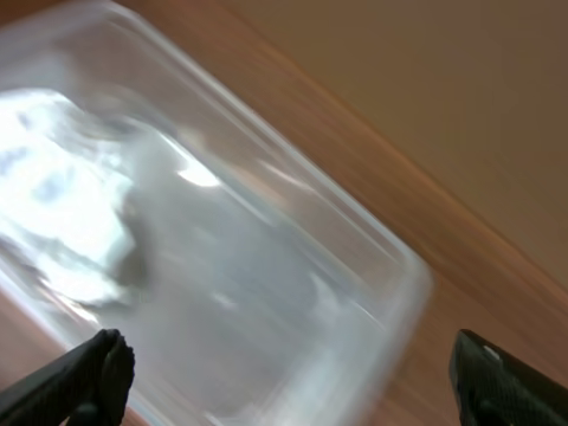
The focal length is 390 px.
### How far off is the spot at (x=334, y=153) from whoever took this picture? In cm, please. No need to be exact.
It's 43 cm away.

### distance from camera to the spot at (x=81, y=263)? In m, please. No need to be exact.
I'd say 0.30 m.

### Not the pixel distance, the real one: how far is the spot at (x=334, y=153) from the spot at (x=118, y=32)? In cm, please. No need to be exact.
Approximately 26 cm.

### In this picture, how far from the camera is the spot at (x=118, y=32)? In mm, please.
About 402 mm.

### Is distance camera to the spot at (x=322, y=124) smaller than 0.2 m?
Nope

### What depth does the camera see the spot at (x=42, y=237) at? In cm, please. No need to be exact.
Approximately 30 cm.

